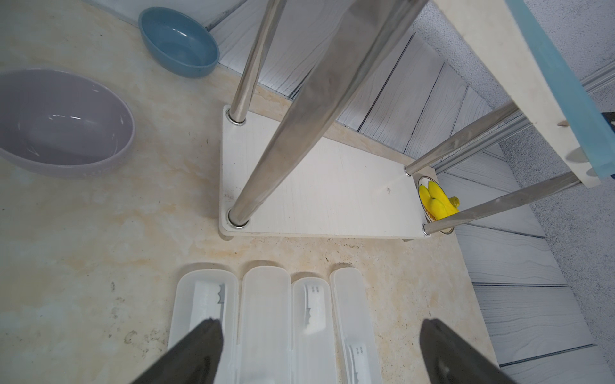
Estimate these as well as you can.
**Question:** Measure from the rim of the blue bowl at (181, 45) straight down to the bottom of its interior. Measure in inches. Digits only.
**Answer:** 1.4

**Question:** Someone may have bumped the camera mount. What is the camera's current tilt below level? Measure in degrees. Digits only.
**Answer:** 48

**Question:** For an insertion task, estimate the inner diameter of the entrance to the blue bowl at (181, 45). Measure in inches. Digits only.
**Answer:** 4.1

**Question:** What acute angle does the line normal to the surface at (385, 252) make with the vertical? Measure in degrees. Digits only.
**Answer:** 0

